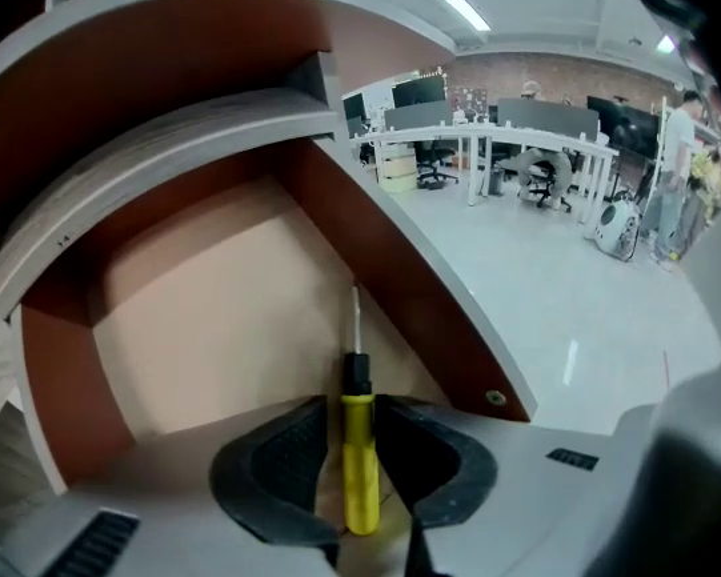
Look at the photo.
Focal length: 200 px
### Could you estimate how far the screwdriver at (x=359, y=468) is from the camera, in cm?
8.2cm

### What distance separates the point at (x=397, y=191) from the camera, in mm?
2636mm

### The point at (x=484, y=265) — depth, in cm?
112.8cm

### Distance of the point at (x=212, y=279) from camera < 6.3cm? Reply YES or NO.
NO

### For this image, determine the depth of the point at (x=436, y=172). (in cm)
279.5cm

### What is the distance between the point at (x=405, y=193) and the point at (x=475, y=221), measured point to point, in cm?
120.7cm

